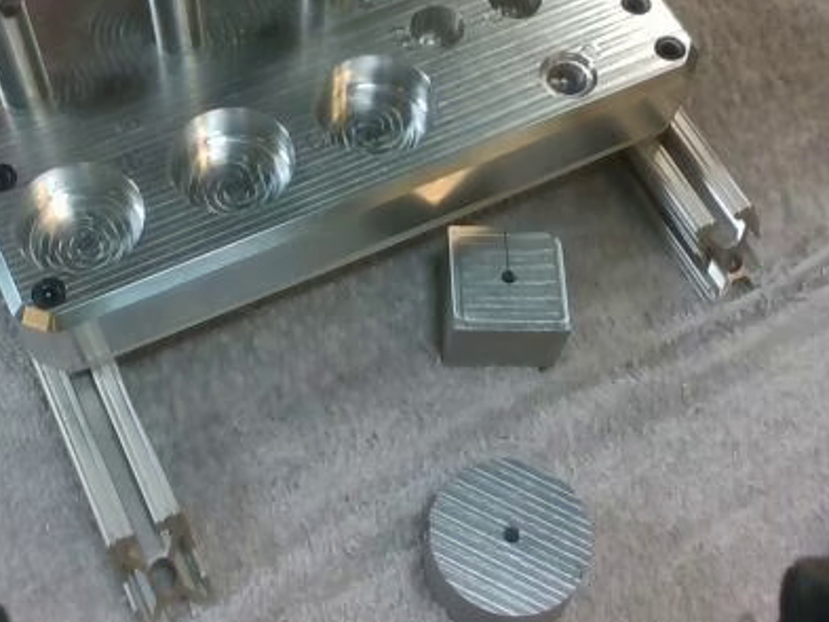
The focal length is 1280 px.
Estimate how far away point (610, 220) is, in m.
0.47
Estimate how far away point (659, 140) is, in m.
0.47
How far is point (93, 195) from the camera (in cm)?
40.8
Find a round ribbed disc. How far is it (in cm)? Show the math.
Location: (509, 532)
Edge pixels: (430, 512), (576, 585)
Size in pixels = √((576 − 430)² + (585 − 512)²) = 163 px
Actual size ≈ 4.7 cm
Distance = focal length × actual size ÷ size in pixels = 1280 × 4.7 ÷ 163 = 36.9 cm
